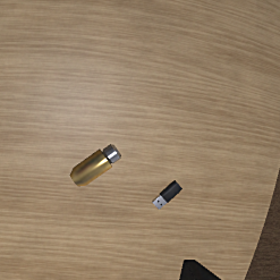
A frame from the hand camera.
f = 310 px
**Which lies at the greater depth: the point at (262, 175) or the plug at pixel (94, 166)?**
The point at (262, 175) is farther.

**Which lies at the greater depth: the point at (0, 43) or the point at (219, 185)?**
The point at (219, 185) is farther.

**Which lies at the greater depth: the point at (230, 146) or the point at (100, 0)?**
The point at (230, 146) is farther.

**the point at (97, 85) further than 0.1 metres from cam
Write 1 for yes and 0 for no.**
1

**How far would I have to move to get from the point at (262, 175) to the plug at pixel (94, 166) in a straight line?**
Close to 0.206 metres.

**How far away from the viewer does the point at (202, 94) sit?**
The point at (202, 94) sits about 0.323 metres away.

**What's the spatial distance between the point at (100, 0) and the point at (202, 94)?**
I'd say 0.140 metres.

